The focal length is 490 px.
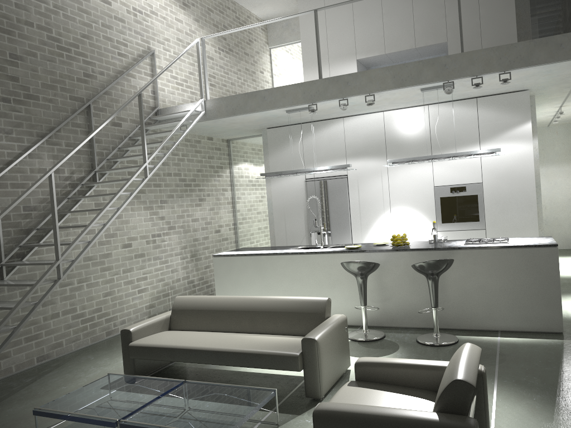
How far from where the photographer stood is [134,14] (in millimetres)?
7574

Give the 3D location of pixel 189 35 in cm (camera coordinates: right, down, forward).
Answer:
(-173, -320, 889)

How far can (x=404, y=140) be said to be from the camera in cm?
781

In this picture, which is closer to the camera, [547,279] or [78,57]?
[547,279]

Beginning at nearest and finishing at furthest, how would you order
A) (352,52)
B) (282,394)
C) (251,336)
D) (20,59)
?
(282,394) < (251,336) < (20,59) < (352,52)

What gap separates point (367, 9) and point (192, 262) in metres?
6.17

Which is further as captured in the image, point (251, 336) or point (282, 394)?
point (251, 336)

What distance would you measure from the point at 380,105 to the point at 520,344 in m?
3.92

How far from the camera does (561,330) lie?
17.6 ft

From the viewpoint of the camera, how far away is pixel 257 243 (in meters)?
9.73

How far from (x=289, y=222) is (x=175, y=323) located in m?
3.75

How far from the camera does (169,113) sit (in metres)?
7.50

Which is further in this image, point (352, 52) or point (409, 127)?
point (352, 52)

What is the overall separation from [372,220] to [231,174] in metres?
3.22

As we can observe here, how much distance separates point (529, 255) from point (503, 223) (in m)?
1.93

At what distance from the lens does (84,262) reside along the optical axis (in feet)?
21.0

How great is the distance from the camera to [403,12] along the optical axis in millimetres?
9768

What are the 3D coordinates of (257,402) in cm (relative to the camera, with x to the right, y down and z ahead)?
(-19, 133, 349)

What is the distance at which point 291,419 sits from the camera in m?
3.77

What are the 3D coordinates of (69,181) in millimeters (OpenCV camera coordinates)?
(-2741, -414, 6274)

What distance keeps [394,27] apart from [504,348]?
7010 millimetres

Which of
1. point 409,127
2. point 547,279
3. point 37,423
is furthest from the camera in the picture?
point 409,127

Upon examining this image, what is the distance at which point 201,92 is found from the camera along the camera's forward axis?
752 cm
